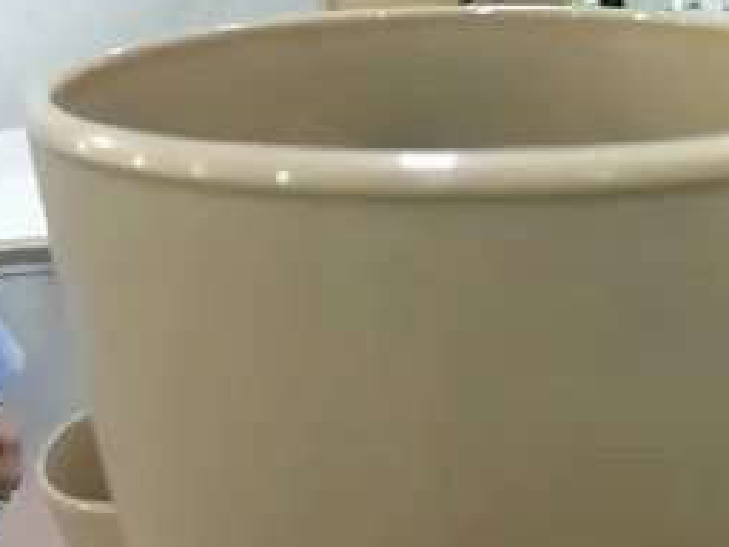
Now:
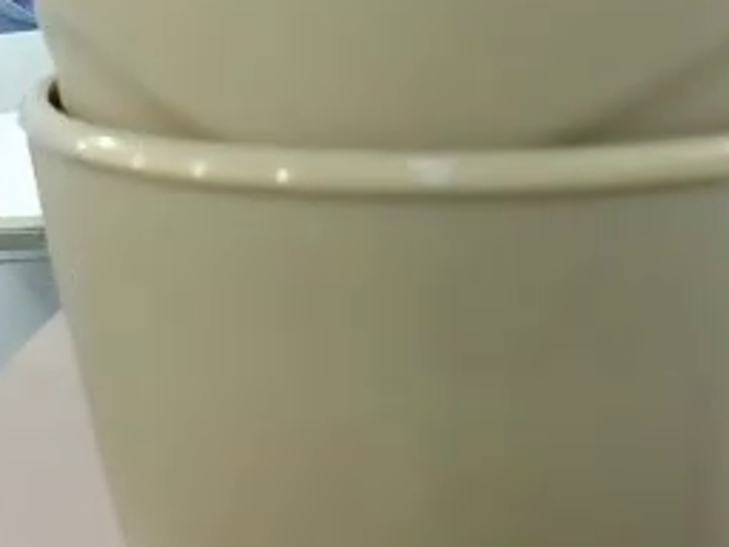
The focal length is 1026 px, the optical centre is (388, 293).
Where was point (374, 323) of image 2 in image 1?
moved
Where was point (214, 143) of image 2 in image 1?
moved
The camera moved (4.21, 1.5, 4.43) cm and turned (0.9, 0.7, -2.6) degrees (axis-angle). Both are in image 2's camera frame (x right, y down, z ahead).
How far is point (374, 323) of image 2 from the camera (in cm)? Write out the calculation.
Match in image 1: it moved, so can't triangulate
Depth by eye ≈ 6.8 cm
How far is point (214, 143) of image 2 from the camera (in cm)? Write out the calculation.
Match in image 1: it moved, so can't triangulate
Depth by eye ≈ 6.8 cm
